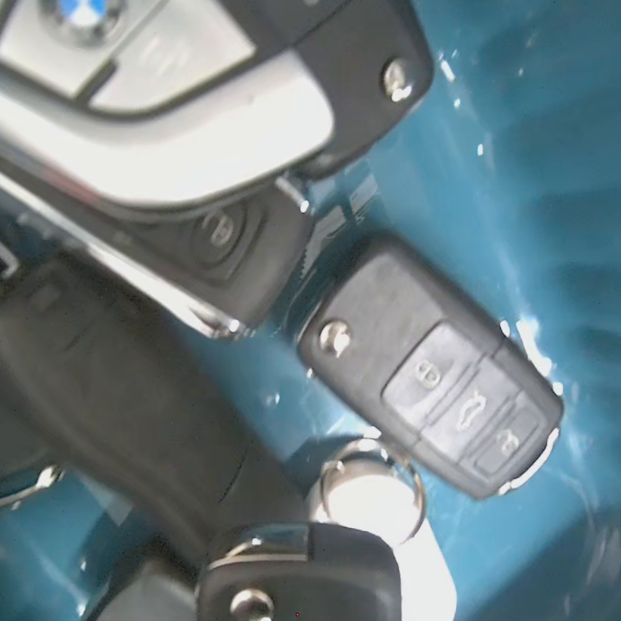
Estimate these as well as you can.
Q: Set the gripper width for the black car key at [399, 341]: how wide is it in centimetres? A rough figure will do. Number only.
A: 3
